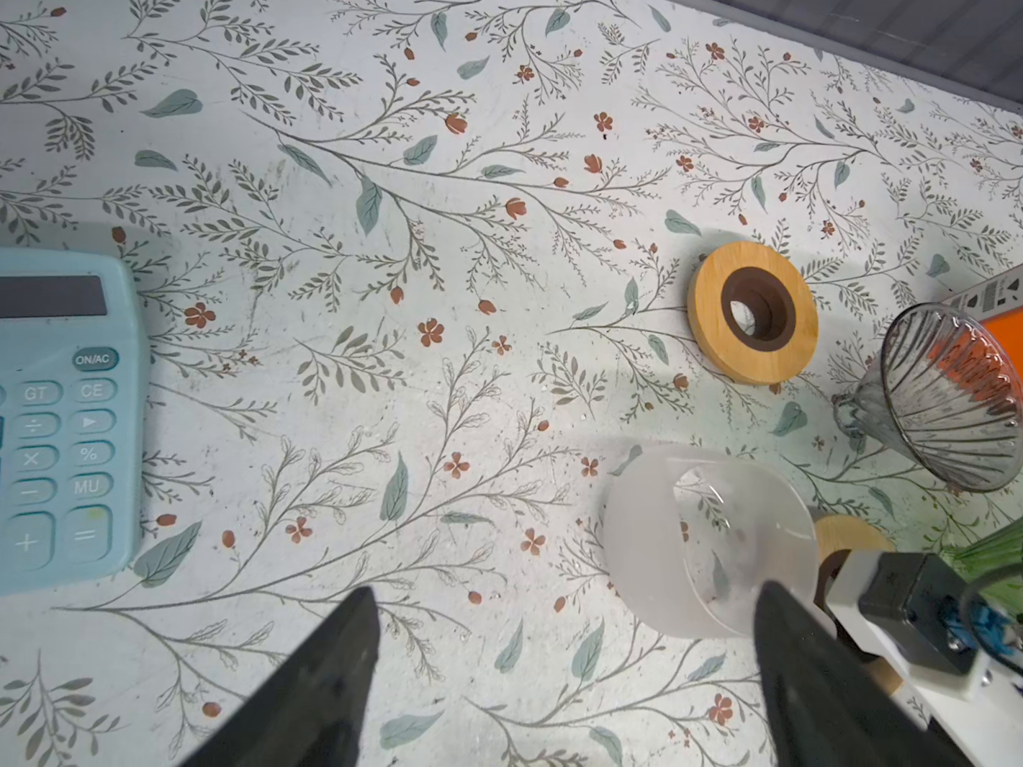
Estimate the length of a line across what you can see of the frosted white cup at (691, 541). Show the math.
Physical span ≈ 11.4 cm
Edges: (602, 541), (816, 541)
Span in the image = 816 - 602 = 214 px
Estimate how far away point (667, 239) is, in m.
0.376
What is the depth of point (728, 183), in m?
0.407
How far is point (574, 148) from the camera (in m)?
0.376
